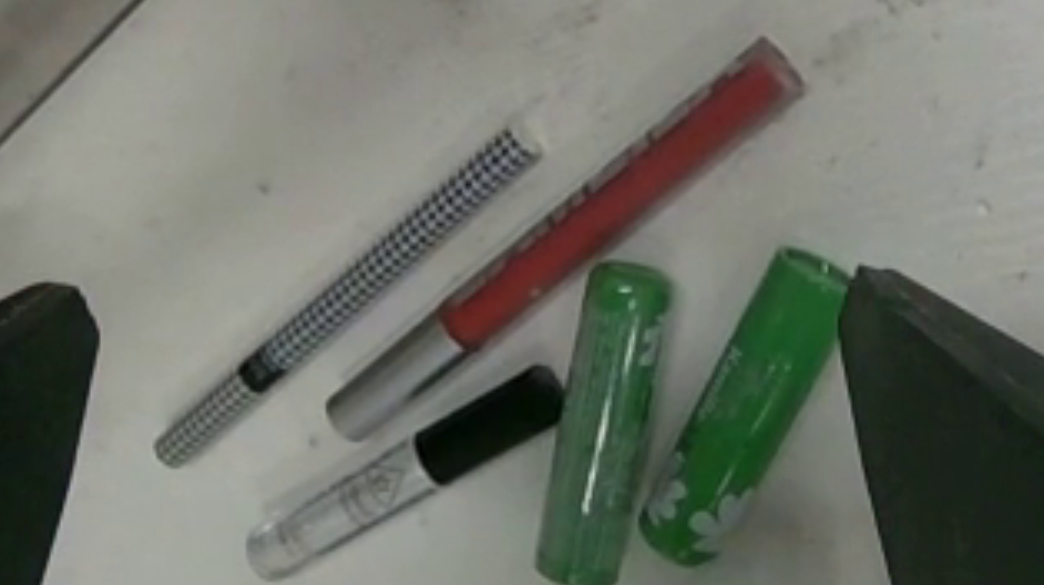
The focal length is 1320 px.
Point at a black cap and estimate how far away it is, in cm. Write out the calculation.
Location: (497, 423)
Edge pixels: (422, 466), (560, 386)
Size in pixels = √((560 − 422)² + (466 − 386)²) = 160 px
Physical size ≈ 3.7 cm
Distance from the camera = focal length × physical size / size in pixels = 1320 × 3.7 / 160 = 30.5 cm
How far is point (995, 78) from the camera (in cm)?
25.2
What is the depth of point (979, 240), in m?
0.255
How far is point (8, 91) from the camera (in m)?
0.232
